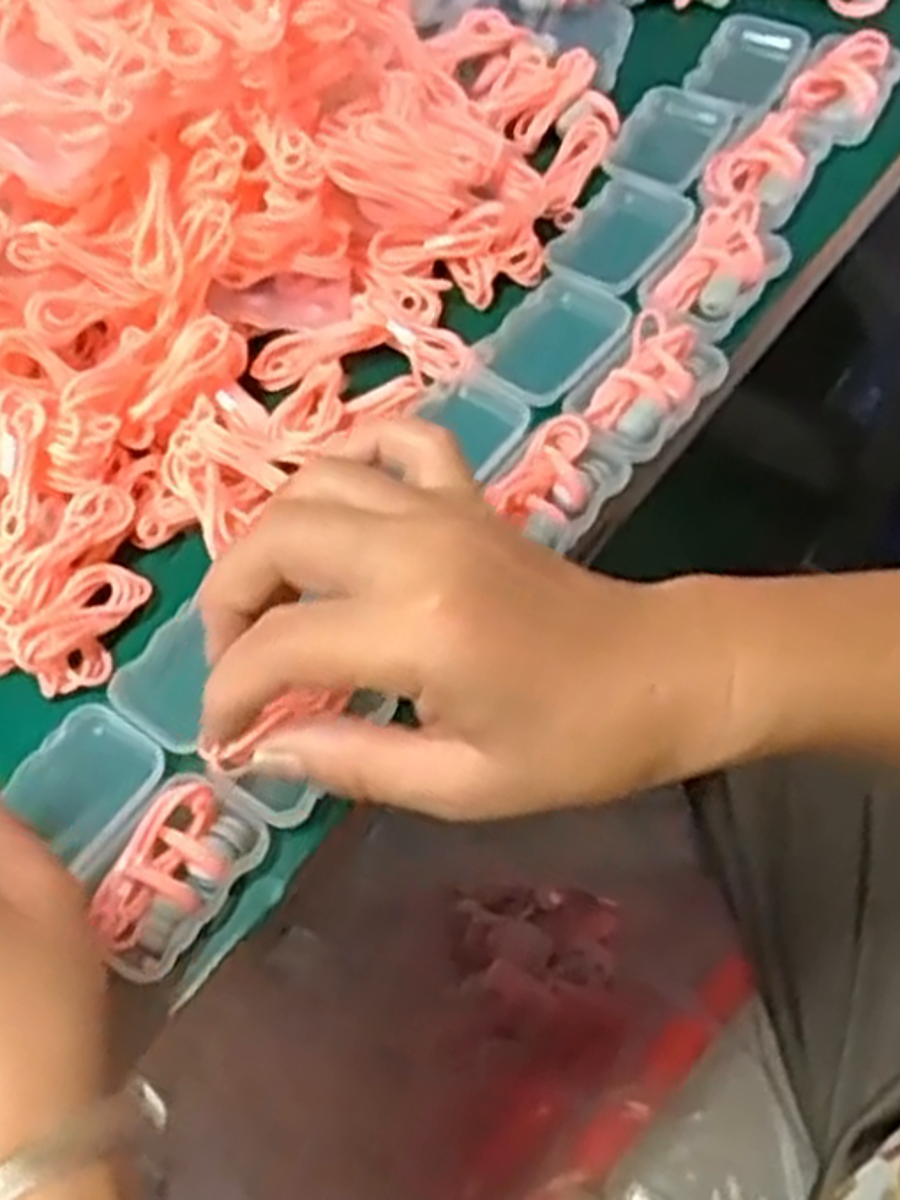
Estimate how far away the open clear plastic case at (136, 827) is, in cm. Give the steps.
Edges: (21, 762), (214, 918)
Physical span: about 7.1 cm
Apparent span = sqrt((214 - 21)^2 + (918 - 762)^2) = 248 px
Focal length: about 1290 px
Distance from the camera = focal length * physical span / apparent span = 1290 * 7.1 / 248 = 36.9 cm
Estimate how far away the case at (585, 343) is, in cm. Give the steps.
Edges: (523, 404), (689, 315)
Physical span: about 6.6 cm
Apparent span = sqrt((689 - 523)^2 + (404 - 315)^2) = 188 px
Distance from the camera = focal length * physical span / apparent span = 1290 * 6.6 / 188 = 45.3 cm
